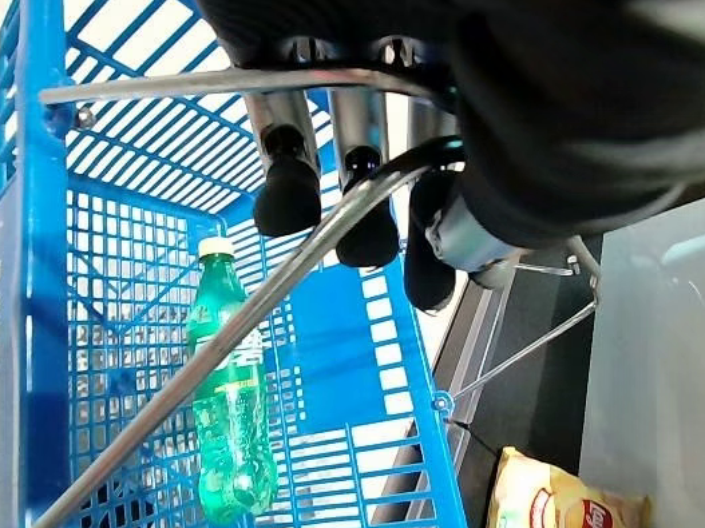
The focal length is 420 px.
[INFO] farther object (the spot at pixel <34, 357> | the spot at pixel <265, 189>): the spot at pixel <34, 357>
[INFO] the spot at pixel <262, 18> depth value: 8.2 centimetres
[INFO] lens-to-spot at pixel <39, 341> distance: 15.4 centimetres
[INFO] nearer of the spot at pixel <347, 15> and the spot at pixel <368, 215>: the spot at pixel <347, 15>
[INFO] the spot at pixel <519, 138> z distance from camera: 6.0 centimetres
[INFO] the spot at pixel <262, 18> to the spot at pixel <519, 138> straight line: 5.5 centimetres
